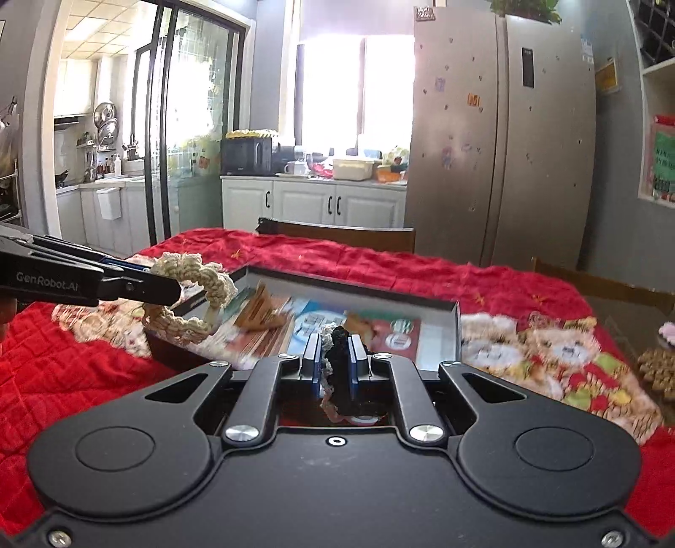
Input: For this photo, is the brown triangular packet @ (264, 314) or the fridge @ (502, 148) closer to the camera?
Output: brown triangular packet
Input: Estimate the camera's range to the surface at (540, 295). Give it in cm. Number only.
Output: 48.1
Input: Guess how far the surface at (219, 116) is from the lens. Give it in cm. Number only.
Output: 215.5
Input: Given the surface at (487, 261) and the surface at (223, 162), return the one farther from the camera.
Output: surface at (223, 162)
